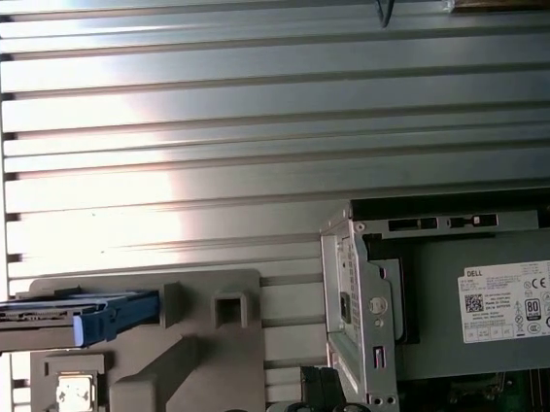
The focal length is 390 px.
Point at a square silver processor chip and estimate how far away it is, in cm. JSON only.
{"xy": [75, 388], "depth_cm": 34.3}
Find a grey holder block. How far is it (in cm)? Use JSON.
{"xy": [149, 389], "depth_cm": 22.2}
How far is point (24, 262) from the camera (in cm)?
36.8
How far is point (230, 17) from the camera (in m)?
0.386
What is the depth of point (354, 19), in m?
0.390
